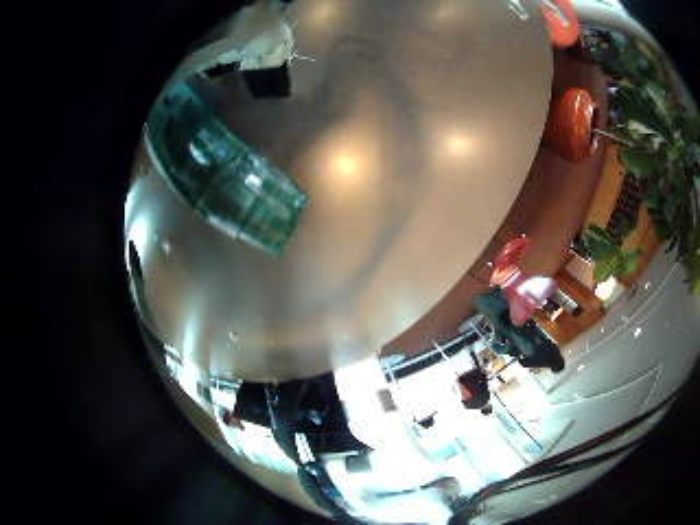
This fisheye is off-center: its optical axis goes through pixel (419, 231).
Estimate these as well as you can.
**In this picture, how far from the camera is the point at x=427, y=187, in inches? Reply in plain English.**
Approximately 4.3 inches.

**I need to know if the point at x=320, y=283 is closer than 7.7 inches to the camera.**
Yes

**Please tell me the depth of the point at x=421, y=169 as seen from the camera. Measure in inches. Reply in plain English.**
Around 3.9 inches.

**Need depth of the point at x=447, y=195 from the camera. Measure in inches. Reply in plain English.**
Somewhere near 4.7 inches.

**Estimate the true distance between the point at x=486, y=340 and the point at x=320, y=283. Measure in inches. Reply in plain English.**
About 147.5 inches apart.

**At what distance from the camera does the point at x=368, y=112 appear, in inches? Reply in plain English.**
The depth is 2.8 inches.

